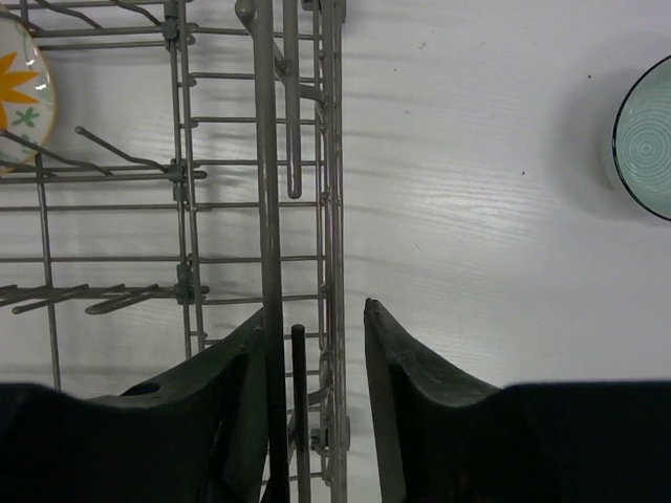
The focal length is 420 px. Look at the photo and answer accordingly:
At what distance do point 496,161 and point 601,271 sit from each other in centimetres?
12.3

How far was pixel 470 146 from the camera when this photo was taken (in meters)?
0.32

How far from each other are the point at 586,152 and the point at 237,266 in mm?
285

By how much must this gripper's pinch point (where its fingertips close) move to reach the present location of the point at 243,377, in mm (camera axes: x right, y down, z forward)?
(-15, 7, -61)

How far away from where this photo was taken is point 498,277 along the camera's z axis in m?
0.33

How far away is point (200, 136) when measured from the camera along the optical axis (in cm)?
30.9

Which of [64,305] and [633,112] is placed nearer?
[633,112]

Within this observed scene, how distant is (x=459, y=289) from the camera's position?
0.34 meters

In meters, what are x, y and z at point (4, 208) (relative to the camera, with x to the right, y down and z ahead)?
(-0.259, -0.036, 0.318)

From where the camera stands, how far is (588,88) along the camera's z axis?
31.1 centimetres

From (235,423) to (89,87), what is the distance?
323mm

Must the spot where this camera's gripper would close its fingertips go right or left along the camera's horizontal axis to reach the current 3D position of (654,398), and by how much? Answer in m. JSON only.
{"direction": "right", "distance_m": 0.031}

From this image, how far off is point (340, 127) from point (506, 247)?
6.42 inches

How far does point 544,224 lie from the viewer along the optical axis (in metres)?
0.33

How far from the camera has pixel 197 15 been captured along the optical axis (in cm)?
30.0

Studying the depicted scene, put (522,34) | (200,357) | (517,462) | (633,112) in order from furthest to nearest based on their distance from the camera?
(522,34) > (633,112) > (200,357) > (517,462)

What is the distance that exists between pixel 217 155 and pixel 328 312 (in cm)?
14.9

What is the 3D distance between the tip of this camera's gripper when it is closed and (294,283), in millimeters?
189

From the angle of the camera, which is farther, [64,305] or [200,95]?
[64,305]

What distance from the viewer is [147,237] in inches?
12.64

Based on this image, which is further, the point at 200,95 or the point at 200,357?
the point at 200,95

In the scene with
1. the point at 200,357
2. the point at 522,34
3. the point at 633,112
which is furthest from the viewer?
the point at 522,34

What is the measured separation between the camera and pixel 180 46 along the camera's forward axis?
0.980 feet

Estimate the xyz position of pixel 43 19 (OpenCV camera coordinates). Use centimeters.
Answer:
(-21.6, -17.3, 30.1)

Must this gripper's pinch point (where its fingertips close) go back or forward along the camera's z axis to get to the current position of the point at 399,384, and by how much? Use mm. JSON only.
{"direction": "back", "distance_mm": 73}

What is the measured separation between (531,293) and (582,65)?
179 millimetres

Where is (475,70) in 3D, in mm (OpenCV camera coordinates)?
(105, -140, 314)
